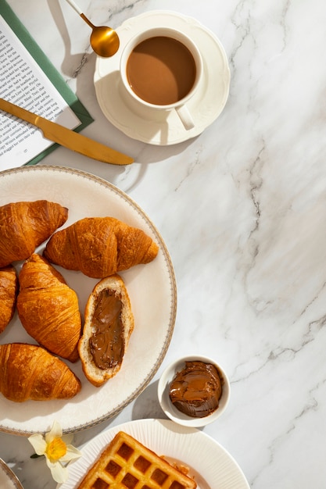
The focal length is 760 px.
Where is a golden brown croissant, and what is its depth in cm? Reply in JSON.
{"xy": [100, 247], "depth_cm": 81.5}
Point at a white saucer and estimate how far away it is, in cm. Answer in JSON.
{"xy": [164, 119], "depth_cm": 85.4}
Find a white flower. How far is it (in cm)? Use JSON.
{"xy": [55, 451], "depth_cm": 82.2}
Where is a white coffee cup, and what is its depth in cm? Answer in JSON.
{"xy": [162, 71], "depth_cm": 82.6}
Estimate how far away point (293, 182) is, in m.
0.898
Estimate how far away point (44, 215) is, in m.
0.825
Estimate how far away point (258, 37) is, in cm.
88.7
